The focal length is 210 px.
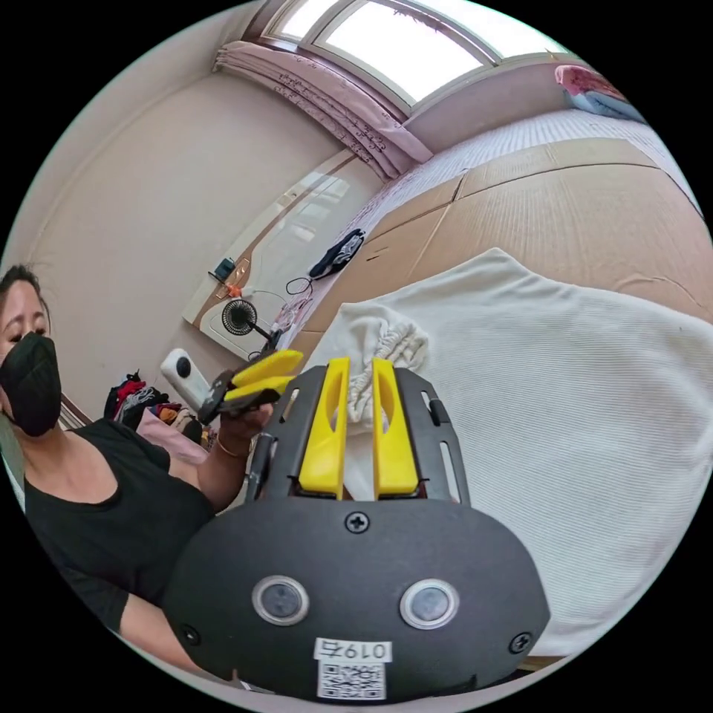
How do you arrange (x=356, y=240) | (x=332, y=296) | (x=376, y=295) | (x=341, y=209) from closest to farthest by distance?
(x=376, y=295)
(x=332, y=296)
(x=356, y=240)
(x=341, y=209)

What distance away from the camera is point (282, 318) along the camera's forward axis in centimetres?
171.3

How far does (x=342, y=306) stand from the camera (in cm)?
70.2

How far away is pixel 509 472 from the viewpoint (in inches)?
6.79

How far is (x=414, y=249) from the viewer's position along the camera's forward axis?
668 millimetres

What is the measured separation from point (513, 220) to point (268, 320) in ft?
6.260

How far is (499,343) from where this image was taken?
10.28 inches

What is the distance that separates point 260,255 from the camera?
1774 millimetres

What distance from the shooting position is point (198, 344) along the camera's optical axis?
5.806ft

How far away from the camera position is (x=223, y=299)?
1.679 metres

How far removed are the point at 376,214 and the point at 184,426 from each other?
2621 millimetres

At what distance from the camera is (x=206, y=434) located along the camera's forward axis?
1700 mm

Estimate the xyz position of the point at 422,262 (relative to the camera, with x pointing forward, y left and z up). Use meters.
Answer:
(0.572, -0.206, 0.312)

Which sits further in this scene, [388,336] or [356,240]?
[356,240]

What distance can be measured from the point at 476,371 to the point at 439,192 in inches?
42.46

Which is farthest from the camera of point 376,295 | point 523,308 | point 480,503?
point 376,295

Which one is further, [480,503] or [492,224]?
[492,224]

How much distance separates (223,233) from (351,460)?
240.4 cm

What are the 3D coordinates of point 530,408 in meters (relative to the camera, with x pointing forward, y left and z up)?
(0.188, -0.203, -0.051)

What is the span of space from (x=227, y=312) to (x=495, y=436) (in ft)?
5.399

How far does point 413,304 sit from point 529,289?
26.0 cm

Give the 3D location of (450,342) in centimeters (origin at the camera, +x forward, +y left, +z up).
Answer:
(33.4, -16.3, 3.9)

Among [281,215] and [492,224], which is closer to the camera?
[492,224]
